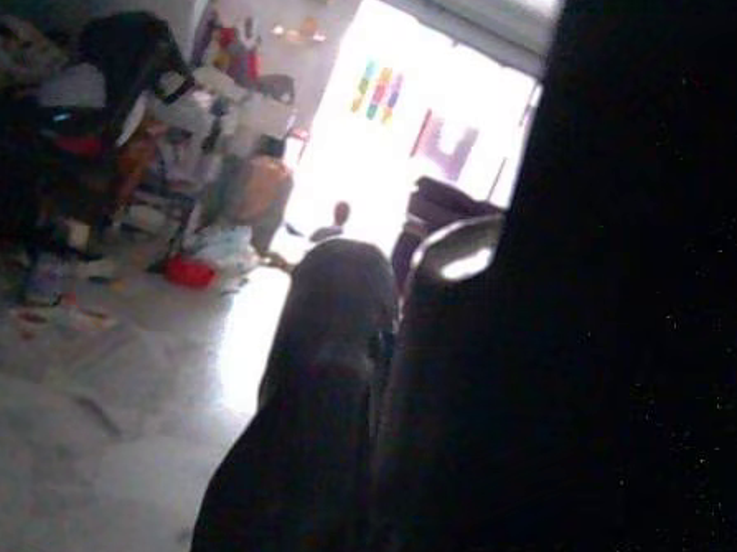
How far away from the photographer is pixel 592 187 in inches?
2.12

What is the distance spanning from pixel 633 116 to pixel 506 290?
0.055 feet

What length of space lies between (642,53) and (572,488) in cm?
3.6

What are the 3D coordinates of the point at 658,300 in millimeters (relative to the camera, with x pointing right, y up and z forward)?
(24, -2, 55)

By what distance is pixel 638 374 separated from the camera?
2.21 inches

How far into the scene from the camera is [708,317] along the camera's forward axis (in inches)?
2.20

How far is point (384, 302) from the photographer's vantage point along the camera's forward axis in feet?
0.304

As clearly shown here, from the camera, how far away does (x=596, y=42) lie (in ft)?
0.171

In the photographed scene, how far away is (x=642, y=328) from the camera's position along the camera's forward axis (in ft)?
0.182

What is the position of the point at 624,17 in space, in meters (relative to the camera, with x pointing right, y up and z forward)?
(0.019, 0.020, 0.051)

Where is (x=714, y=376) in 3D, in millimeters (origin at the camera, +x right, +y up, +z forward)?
(30, -9, 57)

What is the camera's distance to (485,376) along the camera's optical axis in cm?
5.7

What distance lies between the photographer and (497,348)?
0.057m

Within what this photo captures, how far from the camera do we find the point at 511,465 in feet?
0.187
